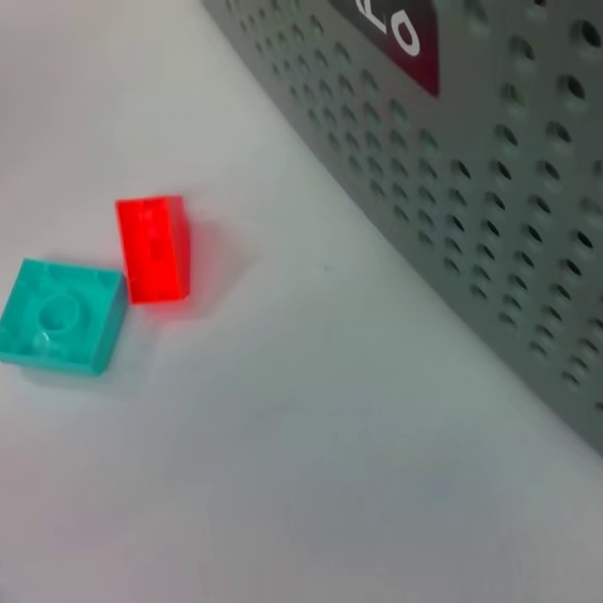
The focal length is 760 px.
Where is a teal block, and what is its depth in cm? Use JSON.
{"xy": [58, 318], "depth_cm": 22.5}
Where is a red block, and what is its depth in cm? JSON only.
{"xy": [155, 246], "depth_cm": 22.6}
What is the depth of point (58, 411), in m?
0.22
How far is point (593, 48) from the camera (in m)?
0.10
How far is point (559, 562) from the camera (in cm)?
19.7
